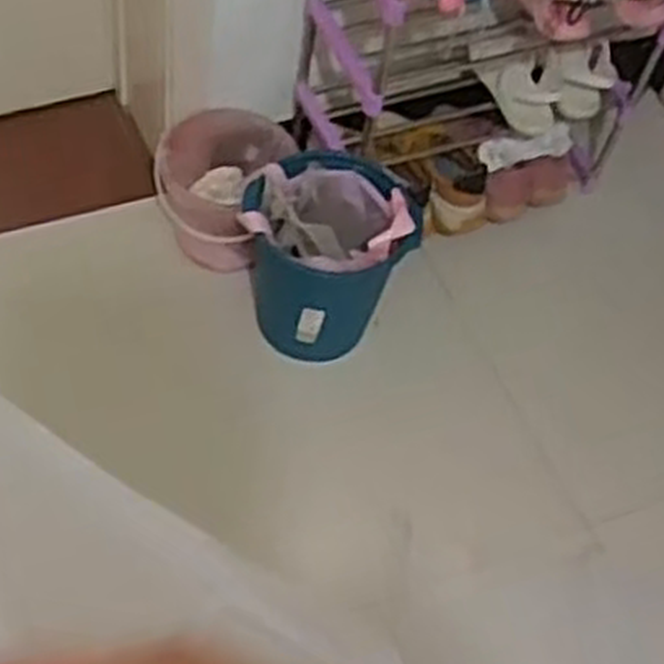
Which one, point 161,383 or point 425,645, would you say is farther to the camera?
point 161,383

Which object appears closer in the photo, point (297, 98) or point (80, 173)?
point (297, 98)

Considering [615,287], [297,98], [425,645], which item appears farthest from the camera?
[615,287]

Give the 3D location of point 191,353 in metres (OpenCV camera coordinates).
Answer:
(-0.233, 0.037, 1.754)

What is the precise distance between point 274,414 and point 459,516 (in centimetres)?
32.8

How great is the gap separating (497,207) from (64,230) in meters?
0.798

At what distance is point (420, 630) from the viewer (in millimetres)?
1526

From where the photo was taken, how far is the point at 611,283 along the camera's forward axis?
207.6cm

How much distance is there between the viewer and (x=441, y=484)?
5.213 ft

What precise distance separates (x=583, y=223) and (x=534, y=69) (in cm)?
35.4

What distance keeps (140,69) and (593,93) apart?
2.644ft

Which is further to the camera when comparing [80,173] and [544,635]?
[80,173]

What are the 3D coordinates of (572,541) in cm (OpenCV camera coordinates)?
(35.3, 31.0, 158.7)

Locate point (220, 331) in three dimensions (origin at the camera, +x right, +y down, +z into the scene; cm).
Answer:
(-18.3, -0.1, 174.0)

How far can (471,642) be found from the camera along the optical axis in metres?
1.507

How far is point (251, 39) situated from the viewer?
173.7cm

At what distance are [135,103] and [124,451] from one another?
0.687 m

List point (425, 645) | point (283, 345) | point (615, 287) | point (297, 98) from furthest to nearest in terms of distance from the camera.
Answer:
point (615, 287) → point (297, 98) → point (283, 345) → point (425, 645)

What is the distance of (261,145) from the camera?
1.824 m

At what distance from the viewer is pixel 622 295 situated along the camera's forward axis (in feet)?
6.775

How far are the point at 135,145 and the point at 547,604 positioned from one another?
45.03 inches

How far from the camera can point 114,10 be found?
1.898 metres

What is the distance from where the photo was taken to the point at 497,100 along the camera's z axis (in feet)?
6.228
